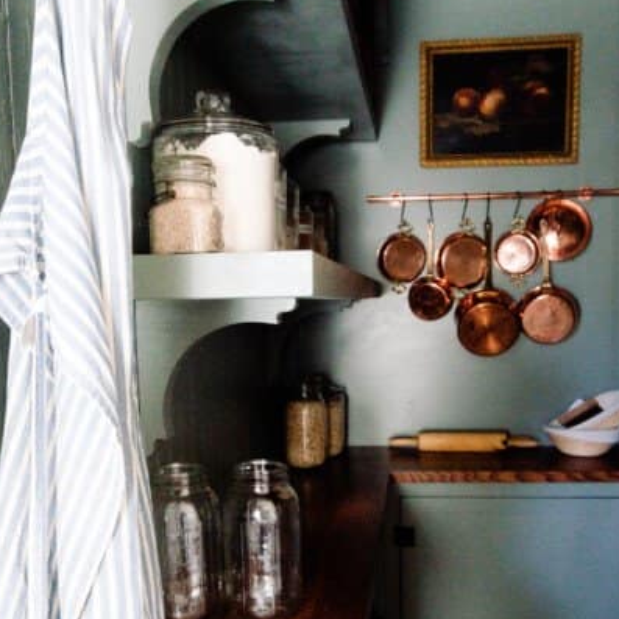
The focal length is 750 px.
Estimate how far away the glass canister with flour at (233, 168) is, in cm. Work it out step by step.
Edges: (223, 94), (224, 252)
True size ≈ 20.0 cm
Apparent size = sqrt((224 - 223)^2 + (252 - 94)^2) = 158 px
Distance from the camera = focal length * true size / apparent size = 750 * 20.0 / 158 = 94.9 cm
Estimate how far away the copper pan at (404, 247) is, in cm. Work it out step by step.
Edges: (404, 205), (399, 289)
True size ≈ 27.4 cm
Apparent size = sqrt((404 - 399)^2 + (289 - 205)^2) = 84 px
Distance from the camera = focal length * true size / apparent size = 750 * 27.4 / 84 = 244.6 cm
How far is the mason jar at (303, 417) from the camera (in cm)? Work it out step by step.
Edges: (305, 374), (307, 471)
True size ≈ 26.9 cm
Apparent size = sqrt((307 - 305)^2 + (471 - 374)^2) = 97 px
Distance from the camera = focal length * true size / apparent size = 750 * 26.9 / 97 = 208.0 cm
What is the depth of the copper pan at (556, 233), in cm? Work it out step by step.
Edges: (559, 195), (559, 263)
True size ≈ 21.3 cm
Apparent size = 263 - 195 = 68 px
Distance from the camera = focal length * true size / apparent size = 750 * 21.3 / 68 = 234.9 cm
